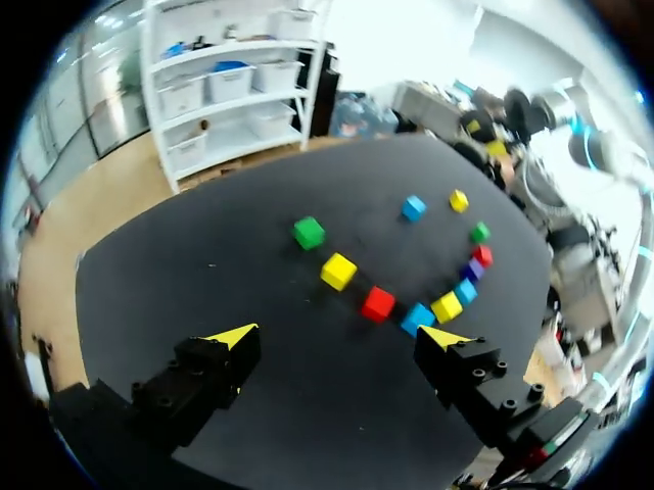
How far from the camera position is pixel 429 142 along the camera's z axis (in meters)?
0.667

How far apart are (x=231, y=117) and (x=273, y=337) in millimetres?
1890

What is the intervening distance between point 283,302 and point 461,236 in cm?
37.0

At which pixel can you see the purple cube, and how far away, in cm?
(471, 273), 31.6 cm

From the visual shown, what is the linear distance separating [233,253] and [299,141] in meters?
1.636

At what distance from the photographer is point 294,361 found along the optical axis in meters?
0.220

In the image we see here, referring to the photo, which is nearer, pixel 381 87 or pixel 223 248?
pixel 223 248

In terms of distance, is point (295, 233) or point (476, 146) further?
point (476, 146)

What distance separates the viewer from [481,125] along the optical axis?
0.339 meters

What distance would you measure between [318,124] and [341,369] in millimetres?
1935

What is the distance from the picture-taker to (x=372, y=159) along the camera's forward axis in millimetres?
490

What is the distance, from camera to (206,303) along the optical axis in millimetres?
232

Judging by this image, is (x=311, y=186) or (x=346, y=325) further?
(x=311, y=186)

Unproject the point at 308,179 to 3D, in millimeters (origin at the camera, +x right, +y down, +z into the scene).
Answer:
(-56, -137, 400)

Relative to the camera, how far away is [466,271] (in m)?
0.325

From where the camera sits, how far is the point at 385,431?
0.606 ft

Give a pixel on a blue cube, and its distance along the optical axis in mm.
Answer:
(416, 317), 249 mm

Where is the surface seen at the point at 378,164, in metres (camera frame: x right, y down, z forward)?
(0.100, -0.204, 0.482)

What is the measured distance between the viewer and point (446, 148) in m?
0.680
